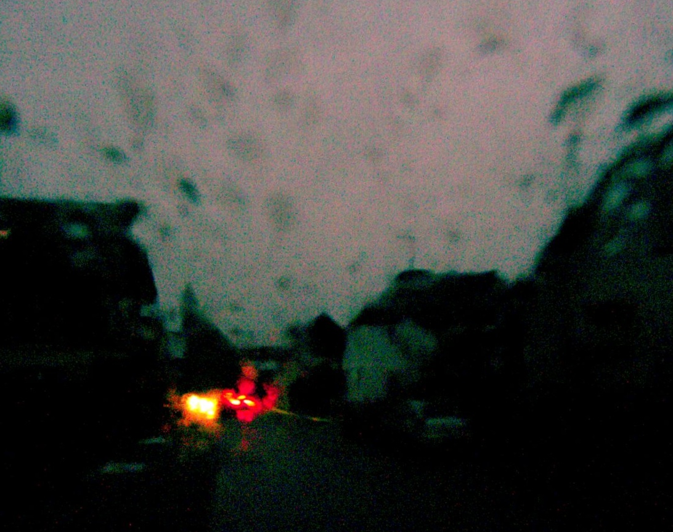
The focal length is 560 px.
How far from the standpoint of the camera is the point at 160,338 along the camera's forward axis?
157ft

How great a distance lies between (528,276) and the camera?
15.1m

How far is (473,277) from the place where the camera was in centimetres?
3460

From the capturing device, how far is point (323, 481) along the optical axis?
10422 mm

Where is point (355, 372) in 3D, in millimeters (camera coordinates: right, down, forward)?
(1205, 6248, 33153)

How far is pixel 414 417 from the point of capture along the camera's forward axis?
12883 millimetres

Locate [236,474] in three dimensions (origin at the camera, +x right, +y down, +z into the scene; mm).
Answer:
(-2256, 4621, 12005)

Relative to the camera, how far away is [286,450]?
1676 cm

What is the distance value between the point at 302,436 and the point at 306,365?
38.8 meters

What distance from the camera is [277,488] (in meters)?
9.91

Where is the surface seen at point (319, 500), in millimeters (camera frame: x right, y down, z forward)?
(-269, 3726, 8464)

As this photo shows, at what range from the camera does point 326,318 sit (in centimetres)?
6188

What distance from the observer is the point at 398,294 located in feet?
113
